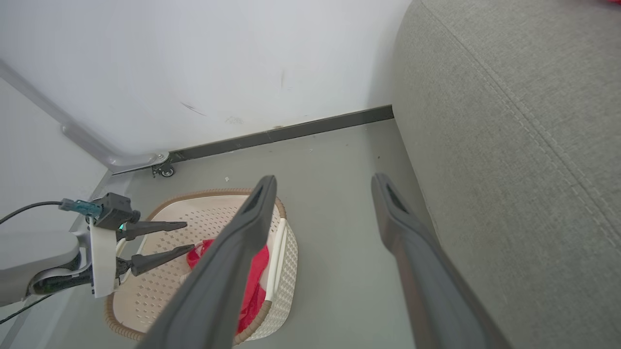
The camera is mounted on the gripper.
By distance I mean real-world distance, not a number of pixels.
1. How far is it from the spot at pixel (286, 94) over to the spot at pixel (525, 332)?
About 56.0 cm.
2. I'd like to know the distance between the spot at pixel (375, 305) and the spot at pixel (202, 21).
roughly 60.4 cm
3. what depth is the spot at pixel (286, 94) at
Looks like 58.2 cm.
